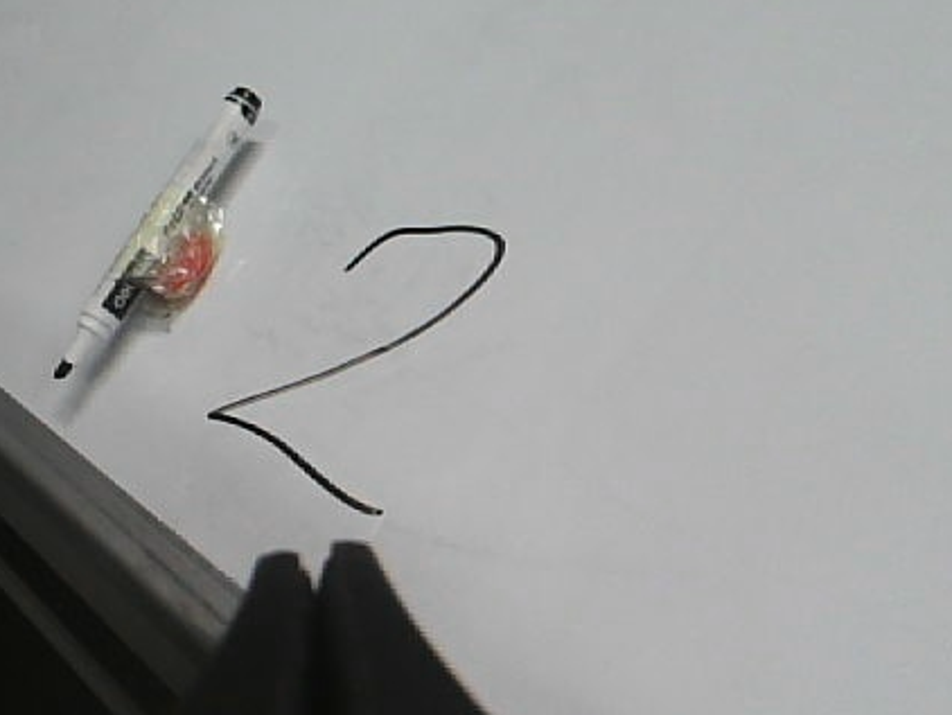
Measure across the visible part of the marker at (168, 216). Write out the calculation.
Actual size ≈ 13.5 cm
Opposite edges: (60, 378), (251, 93)
Apparent size = √((251 − 60)² + (378 − 93)²) = 343 px
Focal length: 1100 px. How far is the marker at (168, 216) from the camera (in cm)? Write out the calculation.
Distance = focal length × actual size / apparent size = 1100 × 13.5 / 343 = 43.3 cm
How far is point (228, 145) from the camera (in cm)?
44.1
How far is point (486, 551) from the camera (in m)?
0.312
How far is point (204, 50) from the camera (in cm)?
52.3
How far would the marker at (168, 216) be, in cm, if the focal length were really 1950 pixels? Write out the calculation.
Distance = focal length × actual size / apparent size = 1950 × 13.5 / 343 = 76.7 cm
